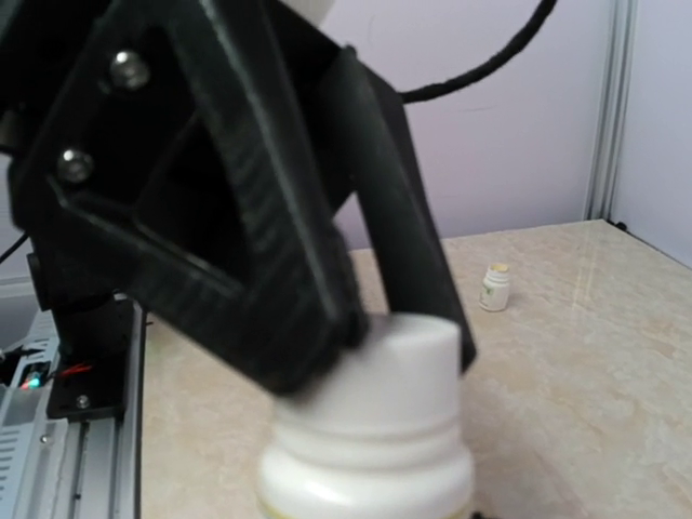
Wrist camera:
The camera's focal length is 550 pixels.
### Is it correct to say that the round white cap at (393, 386) sits nearer to the camera than the small white bottle at (495, 283)?
Yes

### Turned upside down by a half turn, would the image show the small white bottle at (495, 283) in its left half?
Yes

### If you swept your gaze across the photo from one side edge to the other, which edge, left or right, should you start from to reach the small white bottle at (495, 283) as early as possible?
Right

